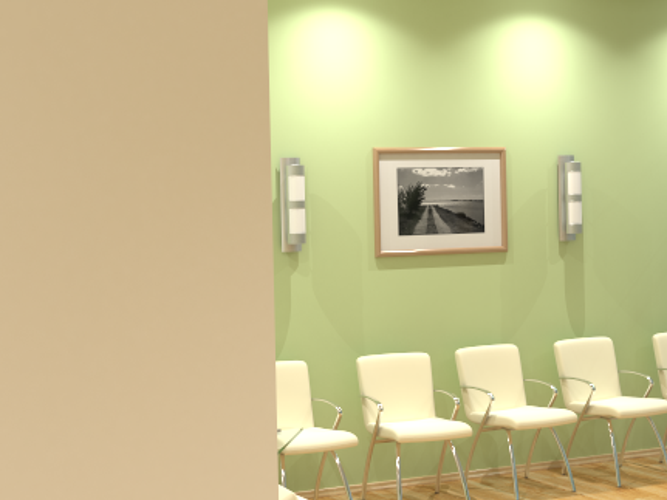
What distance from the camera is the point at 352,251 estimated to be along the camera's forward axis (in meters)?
8.69

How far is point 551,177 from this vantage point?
935 centimetres

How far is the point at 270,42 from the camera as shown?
330 inches

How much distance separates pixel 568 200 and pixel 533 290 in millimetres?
650

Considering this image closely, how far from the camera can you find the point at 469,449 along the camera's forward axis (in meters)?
9.10

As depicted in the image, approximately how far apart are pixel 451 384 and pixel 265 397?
5177 mm

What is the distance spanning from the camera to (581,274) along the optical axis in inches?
373

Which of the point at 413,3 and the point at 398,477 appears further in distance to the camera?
the point at 413,3

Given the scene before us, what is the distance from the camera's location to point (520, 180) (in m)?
9.24

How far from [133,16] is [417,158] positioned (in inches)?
206

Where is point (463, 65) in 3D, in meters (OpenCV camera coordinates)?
(0.85, -1.21, 9.02)

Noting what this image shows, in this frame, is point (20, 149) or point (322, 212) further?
point (322, 212)

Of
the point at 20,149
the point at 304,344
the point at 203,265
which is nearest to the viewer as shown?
the point at 20,149

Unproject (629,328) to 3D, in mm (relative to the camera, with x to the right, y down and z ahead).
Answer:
(2065, 549, 9665)

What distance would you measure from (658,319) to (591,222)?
35.4 inches

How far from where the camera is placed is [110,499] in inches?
148

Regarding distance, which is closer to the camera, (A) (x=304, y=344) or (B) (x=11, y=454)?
(B) (x=11, y=454)

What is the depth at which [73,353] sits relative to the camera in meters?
3.71

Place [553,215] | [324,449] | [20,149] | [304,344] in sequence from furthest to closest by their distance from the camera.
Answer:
[553,215]
[304,344]
[324,449]
[20,149]

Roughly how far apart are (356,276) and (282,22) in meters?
1.66

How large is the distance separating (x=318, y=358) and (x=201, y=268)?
188 inches

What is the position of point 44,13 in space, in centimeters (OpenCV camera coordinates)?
(-78, -63, 365)

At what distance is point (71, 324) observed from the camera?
146 inches
